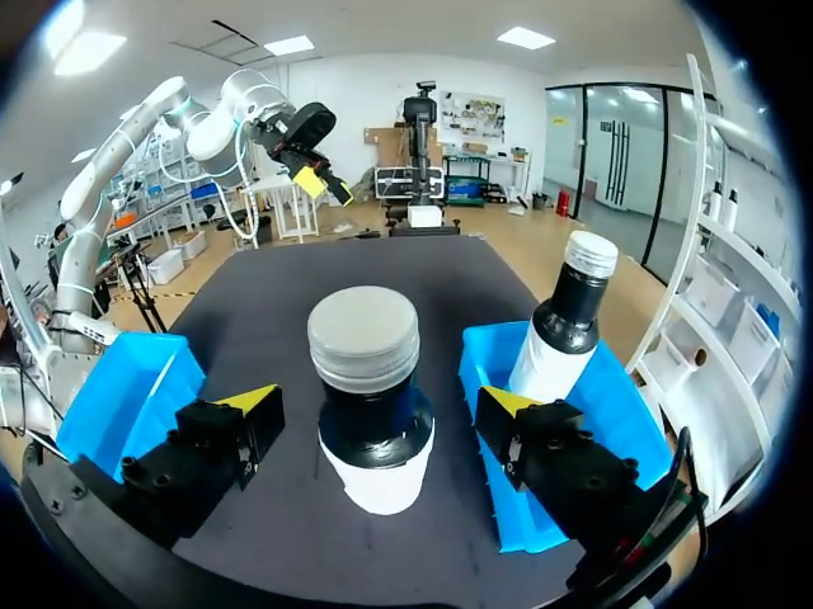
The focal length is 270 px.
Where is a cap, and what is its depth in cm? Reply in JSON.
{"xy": [362, 329], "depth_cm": 8.8}
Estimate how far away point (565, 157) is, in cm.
330.2
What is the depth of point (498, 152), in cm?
385.4
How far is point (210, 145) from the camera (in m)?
0.346
